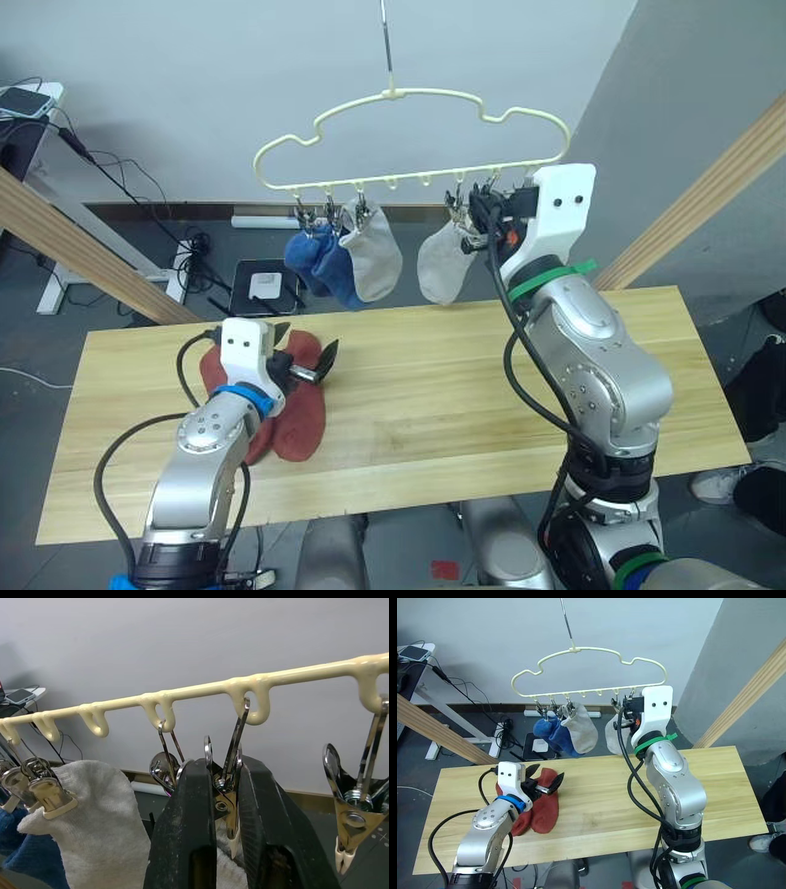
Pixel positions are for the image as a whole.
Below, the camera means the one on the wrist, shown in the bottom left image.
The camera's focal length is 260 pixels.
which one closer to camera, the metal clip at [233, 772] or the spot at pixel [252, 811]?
The spot at pixel [252, 811].

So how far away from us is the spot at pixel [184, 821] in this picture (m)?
Approximately 0.066 metres.

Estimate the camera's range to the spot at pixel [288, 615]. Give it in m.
Approximately 0.693 metres.

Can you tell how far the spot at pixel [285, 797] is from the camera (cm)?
Approximately 7.3 centimetres.

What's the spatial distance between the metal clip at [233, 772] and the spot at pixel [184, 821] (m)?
Approximately 0.036 metres.

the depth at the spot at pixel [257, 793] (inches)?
Approximately 2.9 inches.

